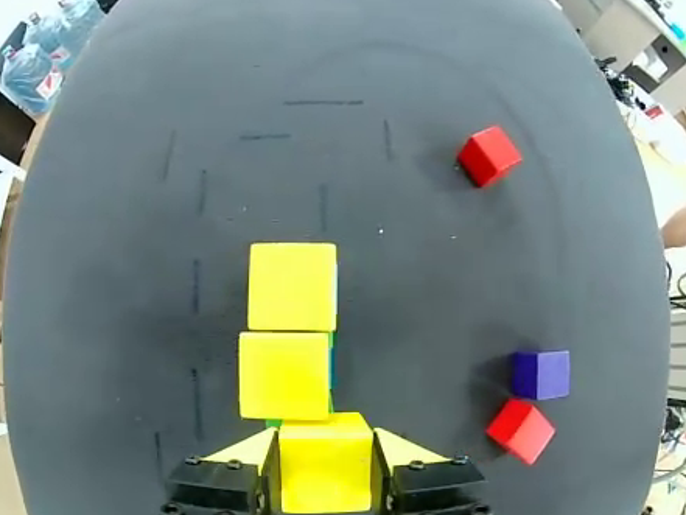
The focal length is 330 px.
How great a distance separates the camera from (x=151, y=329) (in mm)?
186

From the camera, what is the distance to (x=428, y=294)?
20.5 centimetres

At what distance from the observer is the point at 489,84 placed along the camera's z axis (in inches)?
10.26

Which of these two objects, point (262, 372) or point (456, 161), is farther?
point (456, 161)

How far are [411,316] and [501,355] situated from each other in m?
0.072

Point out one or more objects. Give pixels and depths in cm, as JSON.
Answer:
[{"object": "small yellow cube", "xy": [327, 462], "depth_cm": 8.6}]

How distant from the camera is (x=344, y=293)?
20.1cm

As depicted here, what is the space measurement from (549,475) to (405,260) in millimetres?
209

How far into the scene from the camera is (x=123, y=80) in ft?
0.783

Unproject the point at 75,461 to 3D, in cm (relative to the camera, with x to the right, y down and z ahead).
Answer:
(-20.9, 14.8, 15.2)

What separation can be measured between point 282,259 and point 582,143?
33.2 cm

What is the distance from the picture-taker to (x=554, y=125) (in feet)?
0.849

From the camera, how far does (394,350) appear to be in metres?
0.194

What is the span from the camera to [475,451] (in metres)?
0.181

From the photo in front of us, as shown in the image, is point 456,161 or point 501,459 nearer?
point 501,459

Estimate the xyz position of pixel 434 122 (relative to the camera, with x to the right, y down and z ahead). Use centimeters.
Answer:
(7.3, -11.0, 24.0)

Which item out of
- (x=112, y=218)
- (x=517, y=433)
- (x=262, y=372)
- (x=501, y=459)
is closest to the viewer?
(x=262, y=372)

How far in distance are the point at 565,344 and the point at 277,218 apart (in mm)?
232
